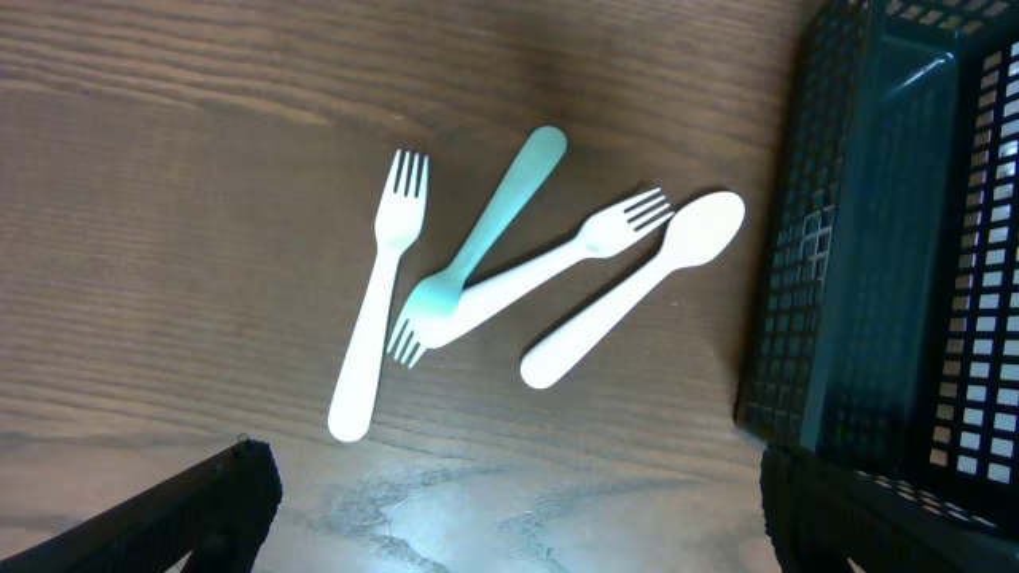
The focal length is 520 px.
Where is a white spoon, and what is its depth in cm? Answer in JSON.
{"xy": [706, 223], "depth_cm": 30.0}
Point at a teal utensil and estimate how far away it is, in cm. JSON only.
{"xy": [430, 307], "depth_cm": 28.4}
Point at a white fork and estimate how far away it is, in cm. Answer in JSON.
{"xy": [405, 193], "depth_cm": 29.5}
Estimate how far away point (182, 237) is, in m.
0.29
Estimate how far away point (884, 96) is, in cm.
31.7
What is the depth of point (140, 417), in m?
0.28
